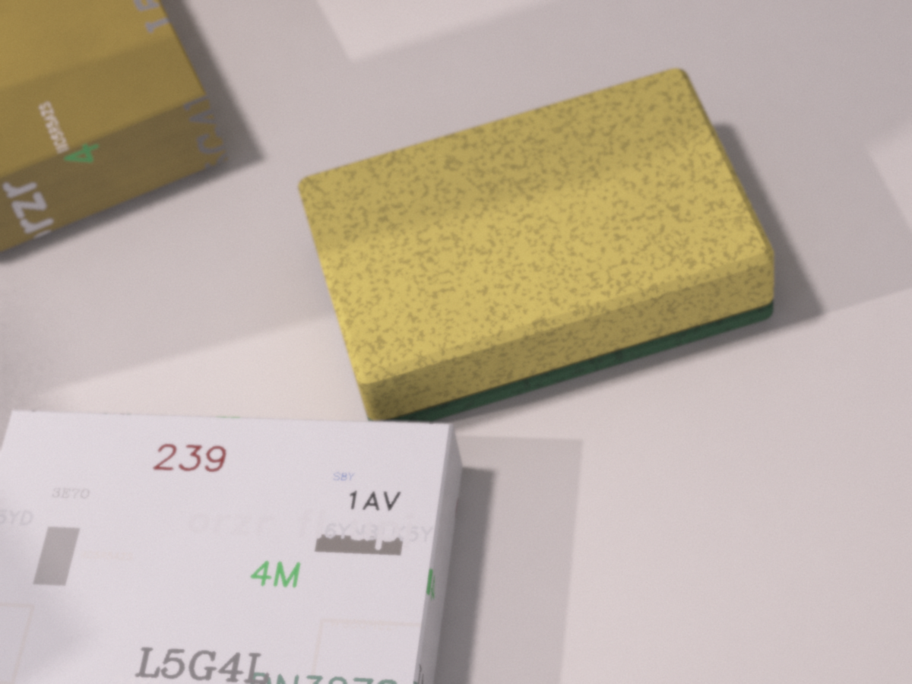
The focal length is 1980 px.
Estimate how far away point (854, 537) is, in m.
0.476
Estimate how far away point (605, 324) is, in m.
0.496
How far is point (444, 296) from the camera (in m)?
0.499
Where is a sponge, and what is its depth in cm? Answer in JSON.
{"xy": [537, 249], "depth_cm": 50.4}
